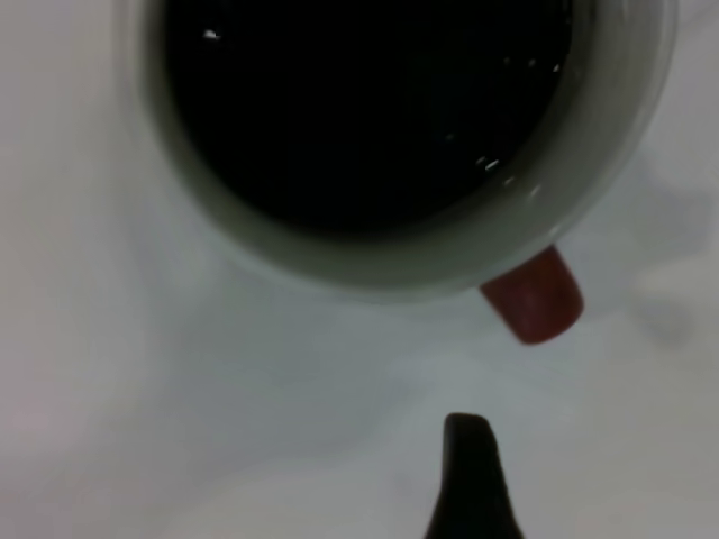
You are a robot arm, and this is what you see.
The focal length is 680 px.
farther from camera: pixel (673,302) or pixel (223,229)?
pixel (673,302)
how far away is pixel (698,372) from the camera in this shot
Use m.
0.270 meters
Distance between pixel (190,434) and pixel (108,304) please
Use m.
0.057 meters
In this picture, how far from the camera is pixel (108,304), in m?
0.221 meters
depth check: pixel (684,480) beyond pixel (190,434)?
yes
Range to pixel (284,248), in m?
0.220 meters
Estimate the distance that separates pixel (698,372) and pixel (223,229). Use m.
0.191 meters
